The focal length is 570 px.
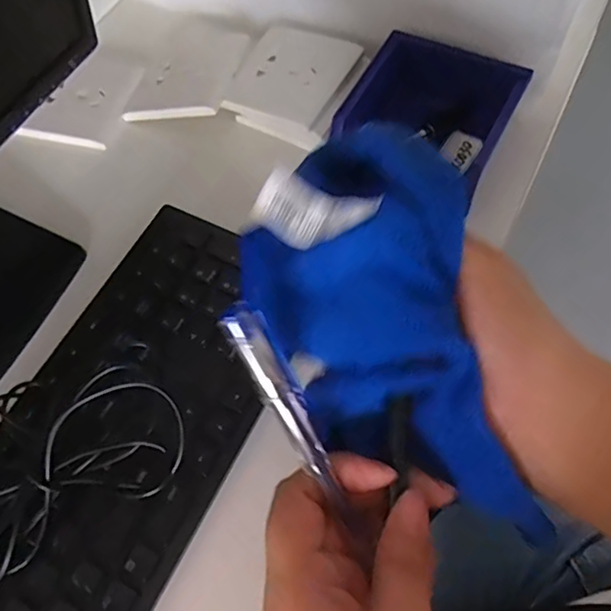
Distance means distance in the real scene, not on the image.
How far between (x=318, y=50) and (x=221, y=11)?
0.339 ft

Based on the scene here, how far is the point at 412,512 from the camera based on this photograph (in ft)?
0.733

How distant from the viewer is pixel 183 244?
0.371 metres

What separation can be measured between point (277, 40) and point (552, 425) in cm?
35.3

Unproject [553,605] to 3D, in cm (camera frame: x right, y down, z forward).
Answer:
(16.7, 20.2, 38.7)

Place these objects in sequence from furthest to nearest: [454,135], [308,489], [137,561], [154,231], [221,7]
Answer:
1. [221,7]
2. [454,135]
3. [154,231]
4. [137,561]
5. [308,489]

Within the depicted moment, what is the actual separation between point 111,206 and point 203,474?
217mm

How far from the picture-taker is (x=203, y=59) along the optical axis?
457mm

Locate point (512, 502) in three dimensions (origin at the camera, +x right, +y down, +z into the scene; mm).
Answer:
(85, 81, 237)

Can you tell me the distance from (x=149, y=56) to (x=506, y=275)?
37.2cm

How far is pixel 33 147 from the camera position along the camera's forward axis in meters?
0.432

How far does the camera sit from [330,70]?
420 mm

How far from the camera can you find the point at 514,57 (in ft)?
1.301

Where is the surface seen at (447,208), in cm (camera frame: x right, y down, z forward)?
(5.5, -3.8, 22.1)

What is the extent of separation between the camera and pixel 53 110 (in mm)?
451

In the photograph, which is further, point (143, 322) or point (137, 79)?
point (137, 79)

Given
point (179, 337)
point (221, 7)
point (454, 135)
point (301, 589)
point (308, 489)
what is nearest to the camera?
point (301, 589)

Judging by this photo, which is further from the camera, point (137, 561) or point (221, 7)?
point (221, 7)

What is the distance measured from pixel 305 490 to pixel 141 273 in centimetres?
19.9

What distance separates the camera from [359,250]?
0.707 feet

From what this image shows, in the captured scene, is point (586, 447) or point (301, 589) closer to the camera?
point (301, 589)

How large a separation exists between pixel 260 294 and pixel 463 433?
0.315 feet

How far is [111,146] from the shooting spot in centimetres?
44.0
